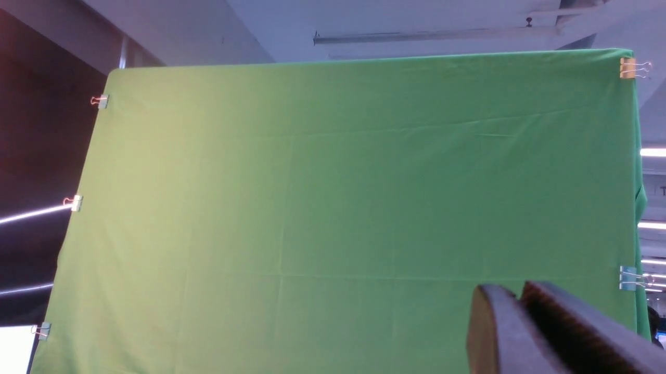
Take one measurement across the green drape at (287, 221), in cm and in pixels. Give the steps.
True span ≈ 99.9 cm
Edge pixels: (67, 230), (644, 207)
Apparent span = √((644 - 67)² + (230 - 207)²) = 577 px
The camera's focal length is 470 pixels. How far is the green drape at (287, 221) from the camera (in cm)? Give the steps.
Depth = focal length · true span / apparent span = 470 · 99.9 / 577 = 81.4 cm
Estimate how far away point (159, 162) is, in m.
0.910
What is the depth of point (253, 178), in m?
0.846
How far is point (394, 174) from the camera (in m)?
0.771
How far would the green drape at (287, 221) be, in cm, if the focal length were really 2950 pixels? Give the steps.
Depth = focal length · true span / apparent span = 2950 · 99.9 / 577 = 510.8 cm
